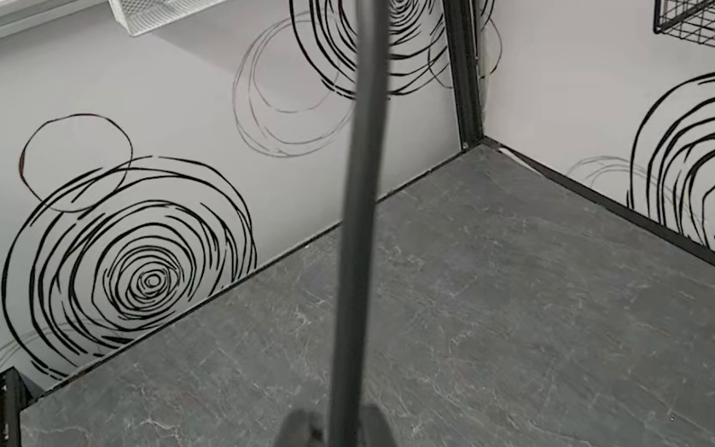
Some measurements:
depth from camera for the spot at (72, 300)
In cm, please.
73.5

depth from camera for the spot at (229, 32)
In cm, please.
69.1

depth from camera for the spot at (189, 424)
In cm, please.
62.8

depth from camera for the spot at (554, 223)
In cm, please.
74.4

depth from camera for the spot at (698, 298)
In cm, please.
62.6

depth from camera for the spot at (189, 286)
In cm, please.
81.7

